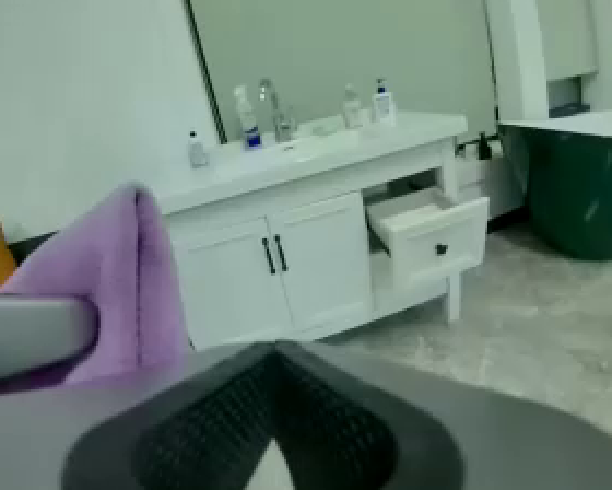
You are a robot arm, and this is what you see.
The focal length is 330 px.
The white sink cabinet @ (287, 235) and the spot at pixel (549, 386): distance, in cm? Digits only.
94.9
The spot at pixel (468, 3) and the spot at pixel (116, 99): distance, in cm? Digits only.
183.5
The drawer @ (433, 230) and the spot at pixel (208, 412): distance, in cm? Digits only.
82.4
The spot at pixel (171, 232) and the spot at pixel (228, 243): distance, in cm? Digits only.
16.5
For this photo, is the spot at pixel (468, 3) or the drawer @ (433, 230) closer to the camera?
drawer @ (433, 230)
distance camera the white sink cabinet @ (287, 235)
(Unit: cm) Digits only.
97.2
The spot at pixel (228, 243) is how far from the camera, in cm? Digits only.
94.3
